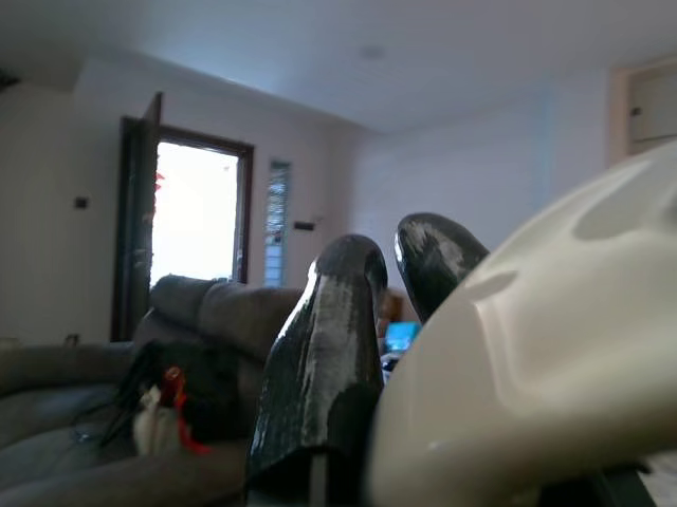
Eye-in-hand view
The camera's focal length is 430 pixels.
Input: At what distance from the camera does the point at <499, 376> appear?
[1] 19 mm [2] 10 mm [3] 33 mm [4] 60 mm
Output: [4] 60 mm
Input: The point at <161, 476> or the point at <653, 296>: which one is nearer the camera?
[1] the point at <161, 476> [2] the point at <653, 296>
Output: [2] the point at <653, 296>
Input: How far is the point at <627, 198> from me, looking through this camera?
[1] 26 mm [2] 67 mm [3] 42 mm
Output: [2] 67 mm
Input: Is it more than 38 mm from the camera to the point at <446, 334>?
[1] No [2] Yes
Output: [2] Yes
